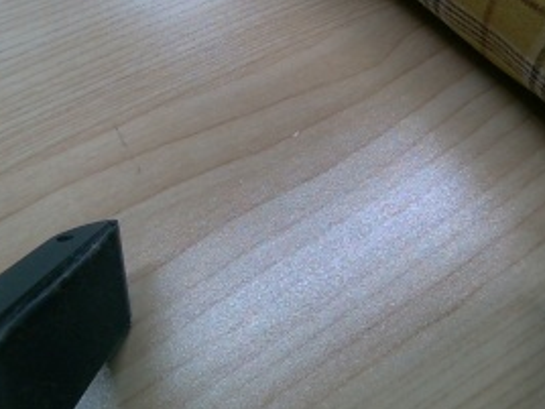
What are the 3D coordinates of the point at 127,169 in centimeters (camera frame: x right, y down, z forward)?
(-3.7, -0.9, 11.6)

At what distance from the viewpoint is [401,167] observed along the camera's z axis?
110mm

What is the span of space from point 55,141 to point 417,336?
104mm

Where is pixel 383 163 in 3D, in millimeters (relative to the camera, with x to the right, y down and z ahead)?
(28, -10, 111)

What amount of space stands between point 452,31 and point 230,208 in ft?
0.29

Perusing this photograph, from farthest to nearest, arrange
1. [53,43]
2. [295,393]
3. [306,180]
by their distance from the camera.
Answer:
[53,43]
[306,180]
[295,393]

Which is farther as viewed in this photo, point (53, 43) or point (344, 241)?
point (53, 43)

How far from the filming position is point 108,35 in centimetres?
13.9

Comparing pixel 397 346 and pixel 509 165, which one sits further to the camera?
pixel 509 165

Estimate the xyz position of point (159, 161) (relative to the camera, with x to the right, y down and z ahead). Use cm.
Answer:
(-2.9, -1.1, 11.7)

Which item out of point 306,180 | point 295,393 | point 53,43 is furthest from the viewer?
point 53,43

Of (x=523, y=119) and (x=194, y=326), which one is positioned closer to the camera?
(x=194, y=326)

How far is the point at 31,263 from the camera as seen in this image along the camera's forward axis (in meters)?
0.07

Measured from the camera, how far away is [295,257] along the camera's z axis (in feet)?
0.33

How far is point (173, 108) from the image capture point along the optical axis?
4.90 inches

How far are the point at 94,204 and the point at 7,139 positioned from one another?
0.03 metres

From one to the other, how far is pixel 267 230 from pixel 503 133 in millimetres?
69

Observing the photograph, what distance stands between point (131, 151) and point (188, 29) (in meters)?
0.05

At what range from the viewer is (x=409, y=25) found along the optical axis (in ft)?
0.44

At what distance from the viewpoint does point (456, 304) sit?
9.5 centimetres

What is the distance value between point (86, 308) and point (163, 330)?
0.088ft

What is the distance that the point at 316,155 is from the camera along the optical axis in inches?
4.42

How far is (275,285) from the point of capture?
98mm
